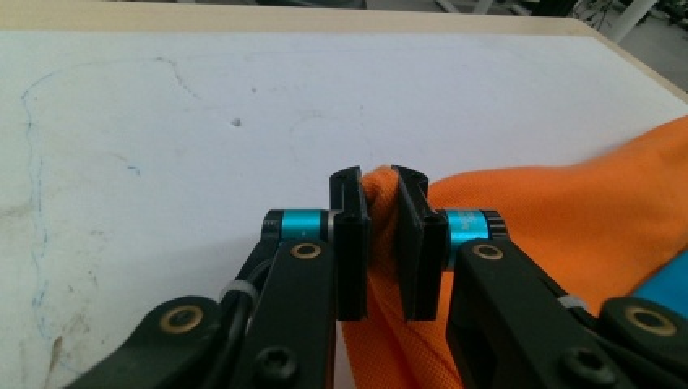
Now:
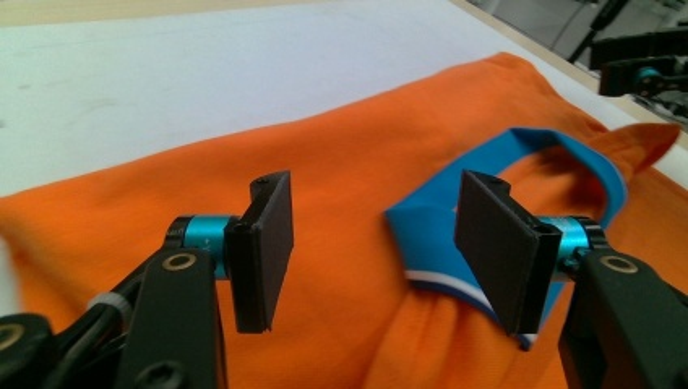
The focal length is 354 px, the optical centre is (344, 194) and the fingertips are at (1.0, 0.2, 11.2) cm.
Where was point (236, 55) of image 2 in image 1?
[414, 80]
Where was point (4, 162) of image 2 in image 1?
[244, 159]
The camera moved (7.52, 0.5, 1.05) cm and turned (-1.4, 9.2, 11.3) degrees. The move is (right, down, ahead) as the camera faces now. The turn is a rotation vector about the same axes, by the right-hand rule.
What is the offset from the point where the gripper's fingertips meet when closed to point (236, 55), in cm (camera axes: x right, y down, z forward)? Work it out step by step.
Match in image 1: (414, 80)
Lens distortion: small
Without the rotation = (414, 80) rotated by (1.4, -9.2, -11.3) degrees = (333, 66)
Disparity in x = 333 - 236 = 97 px
Pixels from centre = 333 - 344 = -11 px
Depth = (focal length * move right - pixels from centre * move ahead) / disparity = (354 * 7.52 - (-11) * 1.05) / 97 = (2662.08 - (-11.55)) / 97 = 2673.63 / 97 = 27.6 cm
Right of the camera ~ -8.5 cm
Down from the camera ~ -10.9 cm
From the fingertips = (right, down, depth) - fingertips = (-8.5, -10.9, 27.6) - (1.0, 0.2, 11.2) = (-9.5, -11.1, 16.4) cm
Between the fingers? no
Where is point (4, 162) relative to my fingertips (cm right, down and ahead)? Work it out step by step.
Match in image 1: (244, 159)
Lens distortion: small
Without the rotation = (244, 159) rotated by (1.4, -9.2, -11.3) degrees = (173, 175)
Disparity in x = 173 - 4 = 169 px
Pixels from centre = 173 - 344 = -171 px
Depth = (focal length * move right - pixels from centre * move ahead) / disparity = (354 * 7.52 - (-171) * 1.05) / 169 = (2662.08 - (-179.55)) / 169 = 2841.63 / 169 = 16.8 cm
Right of the camera ~ -16.3 cm
Down from the camera ~ -1.5 cm
From the fingertips = (right, down, depth) - fingertips = (-16.3, -1.5, 16.8) - (1.0, 0.2, 11.2) = (-17.3, -1.7, 5.6) cm
Between the fingers? no
